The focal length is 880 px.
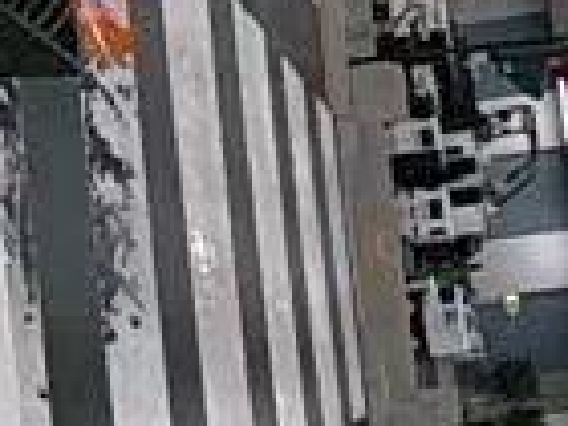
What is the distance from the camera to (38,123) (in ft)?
7.617

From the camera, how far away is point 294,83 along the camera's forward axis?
543.9 centimetres

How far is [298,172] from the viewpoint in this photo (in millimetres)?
5238

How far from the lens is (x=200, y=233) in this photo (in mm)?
3403

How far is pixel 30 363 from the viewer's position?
209.6 cm

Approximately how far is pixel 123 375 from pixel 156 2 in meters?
1.413

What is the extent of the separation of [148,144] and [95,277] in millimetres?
674

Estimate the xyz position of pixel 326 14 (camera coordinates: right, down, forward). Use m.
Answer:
(0.346, -1.478, 6.799)

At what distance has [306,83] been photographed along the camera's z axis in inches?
229.59

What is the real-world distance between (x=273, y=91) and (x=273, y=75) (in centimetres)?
11.2

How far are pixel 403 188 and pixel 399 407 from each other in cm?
331.0

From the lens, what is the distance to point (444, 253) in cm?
1059.2

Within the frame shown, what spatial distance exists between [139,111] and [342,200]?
3.733 meters

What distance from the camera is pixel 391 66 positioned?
694.5 centimetres

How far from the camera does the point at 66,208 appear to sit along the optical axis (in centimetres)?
240.3

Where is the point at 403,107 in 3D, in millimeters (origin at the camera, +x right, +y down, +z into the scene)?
(978, -836, 7117)

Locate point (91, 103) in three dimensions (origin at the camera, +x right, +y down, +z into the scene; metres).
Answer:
(-0.532, -0.303, 2.636)
